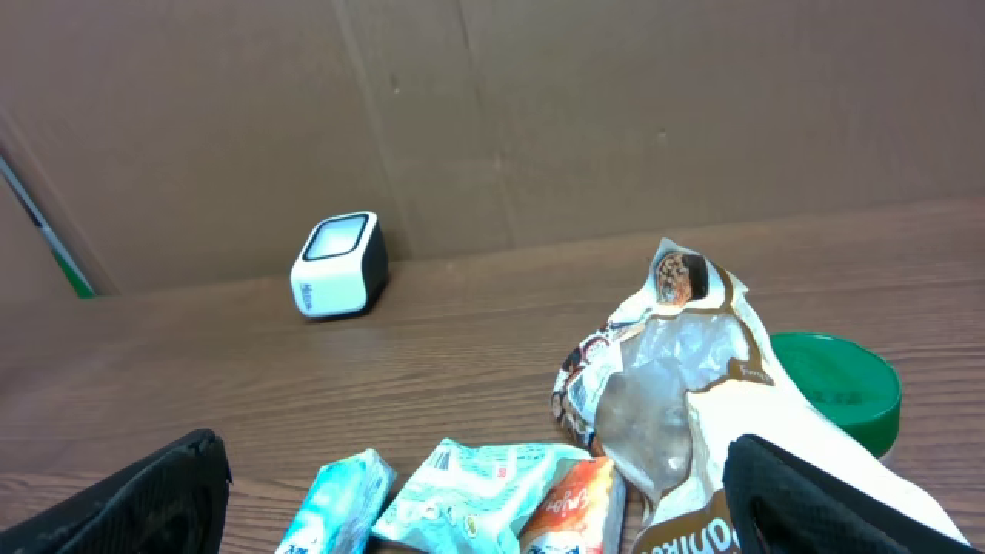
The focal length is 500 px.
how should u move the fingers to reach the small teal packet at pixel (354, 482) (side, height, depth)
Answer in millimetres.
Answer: 81 left; 165 down; 147 forward
